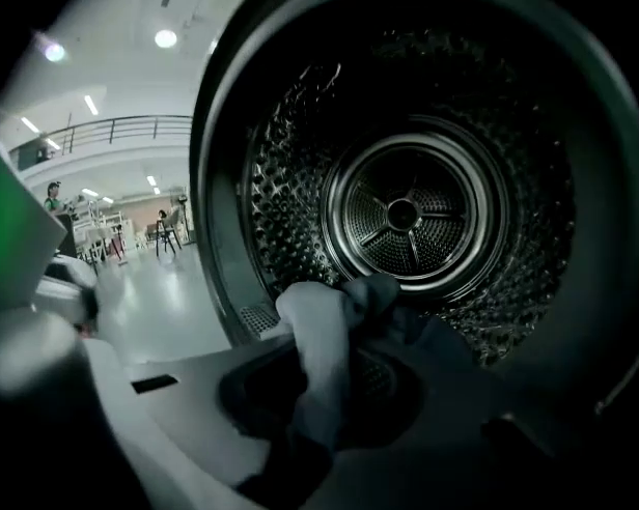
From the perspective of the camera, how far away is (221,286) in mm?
243

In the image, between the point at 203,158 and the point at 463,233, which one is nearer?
the point at 203,158

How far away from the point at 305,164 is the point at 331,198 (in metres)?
0.161

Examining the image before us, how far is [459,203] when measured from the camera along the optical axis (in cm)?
33.4

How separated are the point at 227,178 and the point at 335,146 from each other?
384mm

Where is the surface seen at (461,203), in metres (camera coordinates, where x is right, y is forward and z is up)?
(0.390, 0.330, 0.142)

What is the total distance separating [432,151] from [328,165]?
0.331 m

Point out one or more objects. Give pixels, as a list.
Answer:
- grey garment (323,344)

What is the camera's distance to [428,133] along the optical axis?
30.9cm

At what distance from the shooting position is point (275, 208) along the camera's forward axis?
1.448 ft

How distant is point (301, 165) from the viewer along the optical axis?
43.7cm

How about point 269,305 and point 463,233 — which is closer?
point 269,305

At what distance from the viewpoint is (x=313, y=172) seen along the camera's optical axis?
489 millimetres

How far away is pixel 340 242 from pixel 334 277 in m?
0.138

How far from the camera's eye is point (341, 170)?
0.511 meters

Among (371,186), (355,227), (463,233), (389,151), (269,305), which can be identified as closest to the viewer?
(269,305)

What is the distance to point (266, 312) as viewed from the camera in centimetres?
25.9

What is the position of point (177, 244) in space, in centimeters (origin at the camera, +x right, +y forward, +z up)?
(-308.3, 272.9, 23.5)
